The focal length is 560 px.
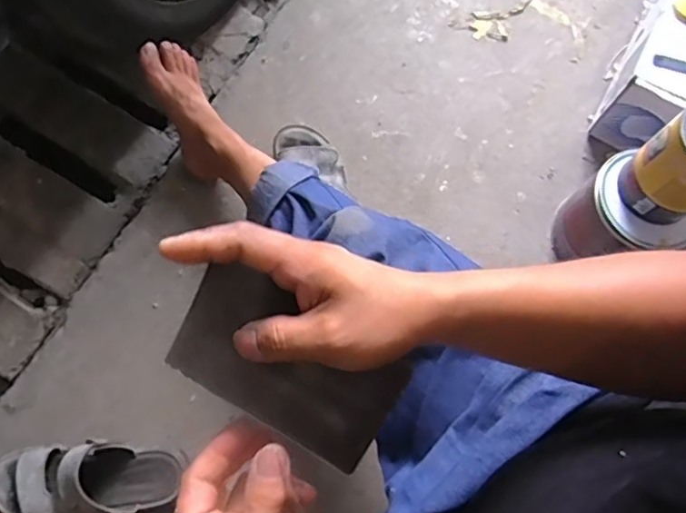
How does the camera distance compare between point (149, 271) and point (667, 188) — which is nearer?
point (667, 188)

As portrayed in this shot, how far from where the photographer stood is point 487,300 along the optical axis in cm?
31.0

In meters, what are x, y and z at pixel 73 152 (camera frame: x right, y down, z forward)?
(-0.479, -0.186, 0.997)

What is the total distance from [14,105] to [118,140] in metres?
0.184

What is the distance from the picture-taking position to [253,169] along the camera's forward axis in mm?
820

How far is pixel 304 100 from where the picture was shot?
0.981 m

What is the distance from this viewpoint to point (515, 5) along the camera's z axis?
1.072m

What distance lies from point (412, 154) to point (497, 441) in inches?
24.39

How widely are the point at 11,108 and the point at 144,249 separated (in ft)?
1.196

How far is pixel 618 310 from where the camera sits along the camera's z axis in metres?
0.315

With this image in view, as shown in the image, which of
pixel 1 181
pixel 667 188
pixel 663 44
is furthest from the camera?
pixel 1 181

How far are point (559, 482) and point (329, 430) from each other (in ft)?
0.444

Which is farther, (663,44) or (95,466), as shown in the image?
(663,44)

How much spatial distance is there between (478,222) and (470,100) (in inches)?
9.36

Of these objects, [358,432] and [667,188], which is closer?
[358,432]

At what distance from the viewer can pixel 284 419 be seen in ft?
1.055

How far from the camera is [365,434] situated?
0.333 meters

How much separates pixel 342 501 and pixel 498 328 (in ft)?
2.009

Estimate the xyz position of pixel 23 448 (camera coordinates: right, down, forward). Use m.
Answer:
(-0.455, 0.272, 0.800)

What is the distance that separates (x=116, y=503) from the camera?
0.765 meters

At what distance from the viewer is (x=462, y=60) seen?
3.423 ft

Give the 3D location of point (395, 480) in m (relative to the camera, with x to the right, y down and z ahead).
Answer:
(0.051, 0.216, 0.541)

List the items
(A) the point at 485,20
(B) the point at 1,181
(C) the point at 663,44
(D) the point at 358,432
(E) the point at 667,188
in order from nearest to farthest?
1. (D) the point at 358,432
2. (E) the point at 667,188
3. (C) the point at 663,44
4. (B) the point at 1,181
5. (A) the point at 485,20
